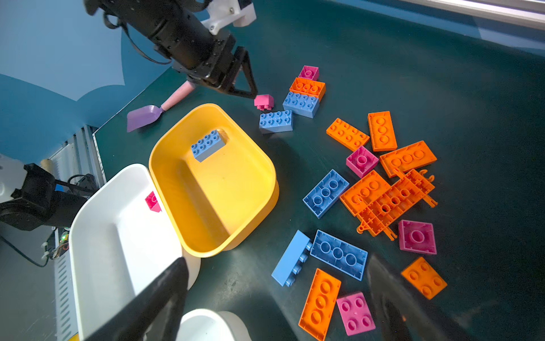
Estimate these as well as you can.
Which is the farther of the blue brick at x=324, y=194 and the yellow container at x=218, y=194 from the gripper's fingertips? yellow container
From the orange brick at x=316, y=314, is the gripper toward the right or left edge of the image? left
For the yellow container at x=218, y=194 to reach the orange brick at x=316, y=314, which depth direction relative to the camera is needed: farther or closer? closer
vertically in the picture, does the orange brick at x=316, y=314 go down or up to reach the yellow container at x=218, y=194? up
